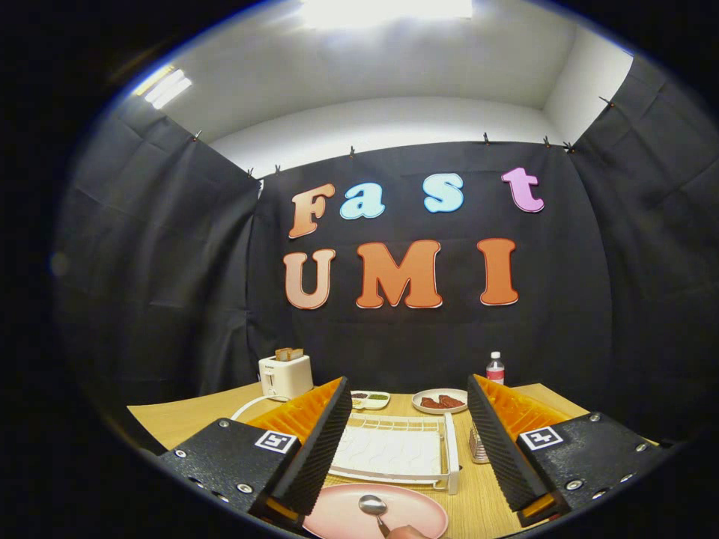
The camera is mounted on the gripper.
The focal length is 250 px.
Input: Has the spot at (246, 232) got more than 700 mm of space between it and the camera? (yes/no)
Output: Yes
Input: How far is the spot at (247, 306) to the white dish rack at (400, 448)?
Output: 1022 mm
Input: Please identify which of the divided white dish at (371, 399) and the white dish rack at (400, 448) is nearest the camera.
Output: The white dish rack
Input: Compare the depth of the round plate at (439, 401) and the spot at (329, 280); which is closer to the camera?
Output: The round plate at (439, 401)
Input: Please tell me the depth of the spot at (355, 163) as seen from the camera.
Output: 1229 mm
